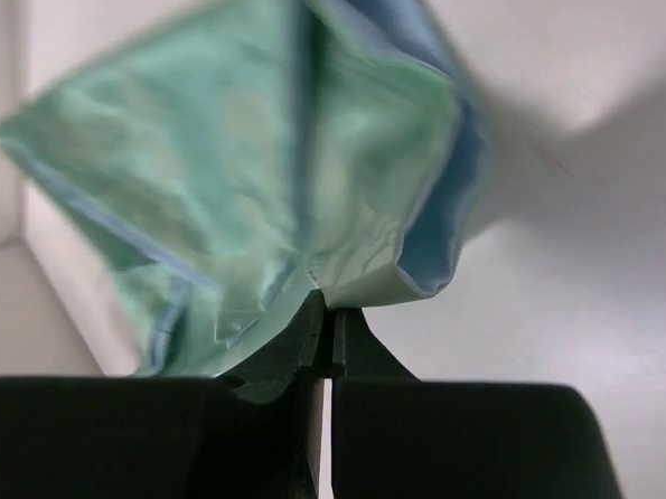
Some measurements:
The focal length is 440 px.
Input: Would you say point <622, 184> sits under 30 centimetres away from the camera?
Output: Yes
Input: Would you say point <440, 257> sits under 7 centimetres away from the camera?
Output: No
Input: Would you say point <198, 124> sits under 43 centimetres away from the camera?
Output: Yes
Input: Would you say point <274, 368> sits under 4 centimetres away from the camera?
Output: No
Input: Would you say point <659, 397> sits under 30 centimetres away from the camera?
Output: Yes
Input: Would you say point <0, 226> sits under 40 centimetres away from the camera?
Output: No
